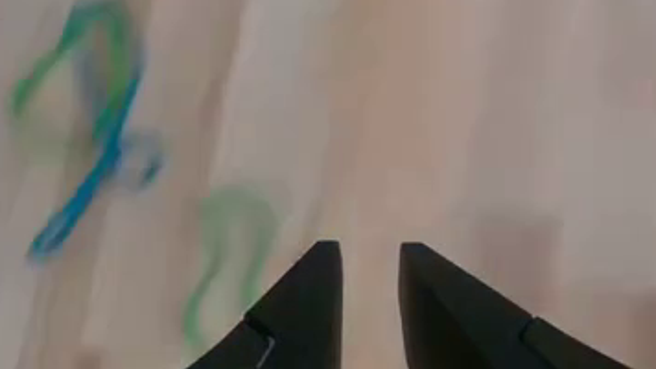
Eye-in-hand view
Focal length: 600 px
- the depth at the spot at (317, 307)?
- 79mm.
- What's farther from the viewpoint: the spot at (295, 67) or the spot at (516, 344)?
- The spot at (295, 67).
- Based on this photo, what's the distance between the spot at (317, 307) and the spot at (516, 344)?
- 25mm.
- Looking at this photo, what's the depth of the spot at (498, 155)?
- 223mm.
